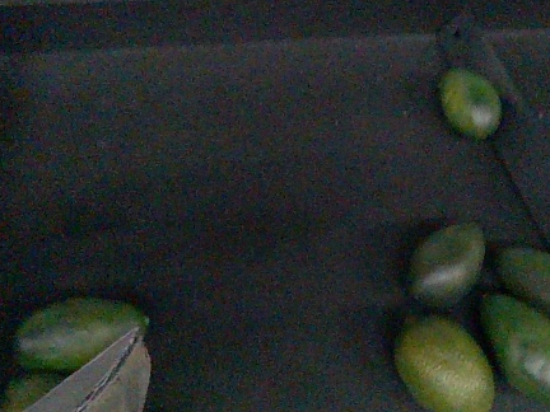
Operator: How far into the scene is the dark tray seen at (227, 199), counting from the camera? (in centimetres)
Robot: Somewhere near 53.8 centimeters.
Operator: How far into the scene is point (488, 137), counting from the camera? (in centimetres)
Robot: Somewhere near 57.6 centimeters.
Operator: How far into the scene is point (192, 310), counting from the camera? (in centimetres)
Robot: Somewhere near 45.2 centimeters.
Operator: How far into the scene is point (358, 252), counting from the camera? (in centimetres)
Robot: Somewhere near 49.1 centimeters.
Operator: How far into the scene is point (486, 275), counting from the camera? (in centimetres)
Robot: Somewhere near 47.3 centimeters.
